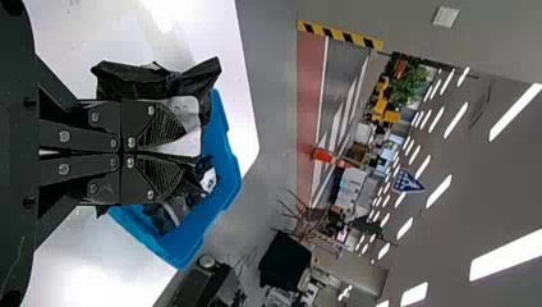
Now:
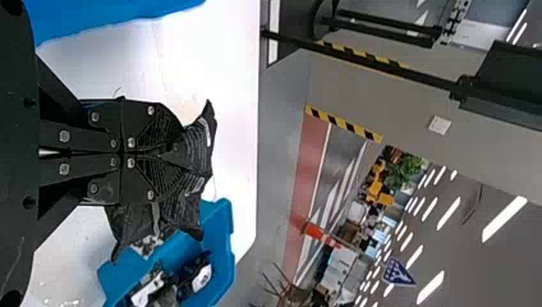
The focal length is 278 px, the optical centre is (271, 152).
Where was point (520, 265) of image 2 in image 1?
[527, 155]
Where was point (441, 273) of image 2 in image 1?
[449, 177]
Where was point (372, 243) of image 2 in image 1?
[381, 162]
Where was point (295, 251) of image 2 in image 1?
[308, 178]
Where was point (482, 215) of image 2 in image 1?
[490, 114]
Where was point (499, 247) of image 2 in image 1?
[507, 143]
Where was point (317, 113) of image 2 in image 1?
[311, 27]
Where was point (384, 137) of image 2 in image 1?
[384, 43]
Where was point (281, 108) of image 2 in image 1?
[271, 27]
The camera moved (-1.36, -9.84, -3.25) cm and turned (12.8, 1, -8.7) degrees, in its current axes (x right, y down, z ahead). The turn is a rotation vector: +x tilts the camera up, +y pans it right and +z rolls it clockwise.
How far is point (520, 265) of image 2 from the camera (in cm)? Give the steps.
Same point in image 1: (527, 155)
Lens distortion: small
Without the rotation = (527, 155) rotated by (-12.8, -1, 8.7) degrees = (521, 258)
Parallax in y = 258 - 265 = -7 px, too small to triangulate
Estimated depth ≈ 320.5 cm
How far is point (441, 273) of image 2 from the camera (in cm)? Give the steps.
Same point in image 1: (449, 177)
Lens distortion: small
Without the rotation = (449, 177) rotated by (-12.8, -1, 8.7) degrees = (441, 269)
Parallax in y = 269 - 273 = -4 px, too small to triangulate
Estimated depth ≈ 515.6 cm
